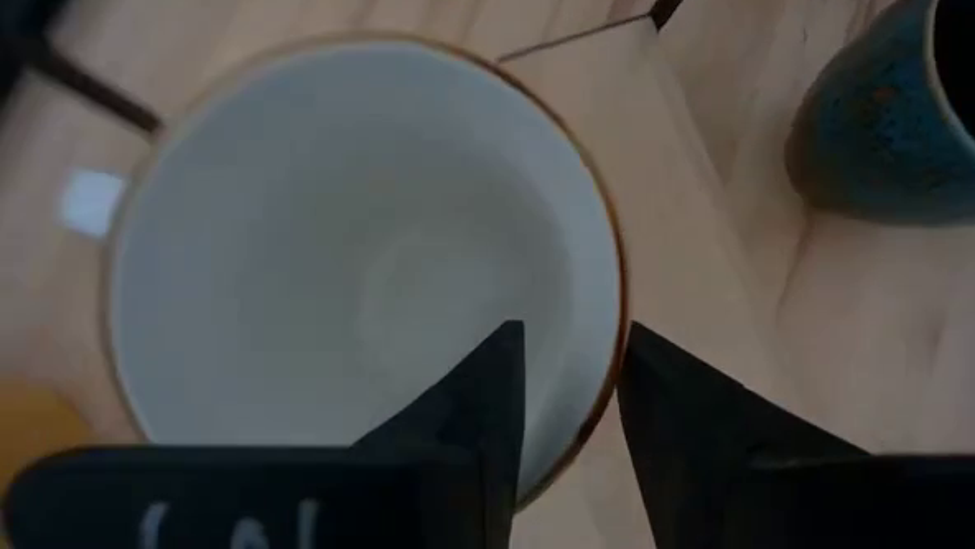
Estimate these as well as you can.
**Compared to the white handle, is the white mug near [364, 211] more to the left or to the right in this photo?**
right

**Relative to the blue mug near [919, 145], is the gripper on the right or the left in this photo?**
left

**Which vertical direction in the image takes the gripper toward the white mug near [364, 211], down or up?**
up

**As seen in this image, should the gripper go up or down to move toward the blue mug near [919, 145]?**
up

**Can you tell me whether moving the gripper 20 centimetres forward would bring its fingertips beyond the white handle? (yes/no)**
yes

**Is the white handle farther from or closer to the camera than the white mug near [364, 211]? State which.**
farther

